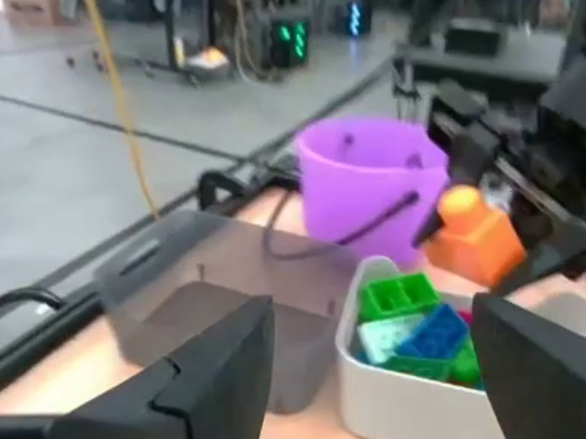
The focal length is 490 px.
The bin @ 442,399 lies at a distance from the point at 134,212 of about 227.9 centimetres.
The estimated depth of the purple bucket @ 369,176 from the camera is 47.0 centimetres.
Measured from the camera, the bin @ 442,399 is 31.2 centimetres away.
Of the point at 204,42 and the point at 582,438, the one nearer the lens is the point at 582,438.
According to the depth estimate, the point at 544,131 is 28.6 centimetres from the camera.
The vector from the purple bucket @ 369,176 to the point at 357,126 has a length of 15.7 centimetres.
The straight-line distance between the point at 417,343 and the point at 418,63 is 77.8 centimetres.
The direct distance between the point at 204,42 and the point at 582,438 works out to 491.5 centimetres.
